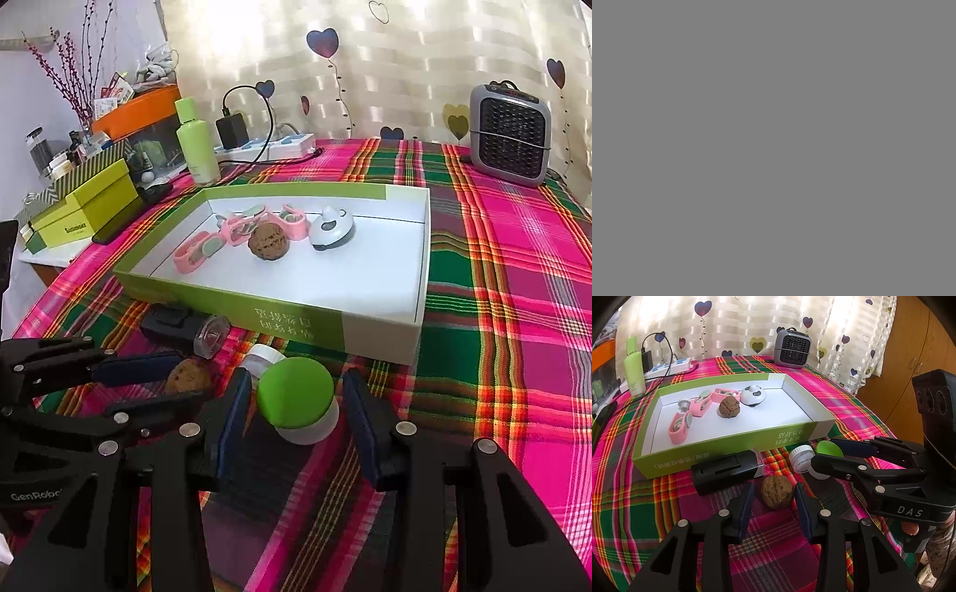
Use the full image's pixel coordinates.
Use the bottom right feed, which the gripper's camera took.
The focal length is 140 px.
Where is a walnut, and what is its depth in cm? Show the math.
Pixel: (777, 495)
Opposite edges: (773, 475), (781, 509)
Apparent span = √((781 - 773)² + (509 - 475)²) = 35 px
Real span ≈ 2.9 cm
Depth = focal length × real span / apparent span = 140 × 2.9 / 35 = 11.6 cm
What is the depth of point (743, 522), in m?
0.076
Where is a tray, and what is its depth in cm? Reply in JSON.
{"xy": [733, 444], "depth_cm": 12.5}
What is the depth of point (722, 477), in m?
0.110
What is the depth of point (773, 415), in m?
0.204
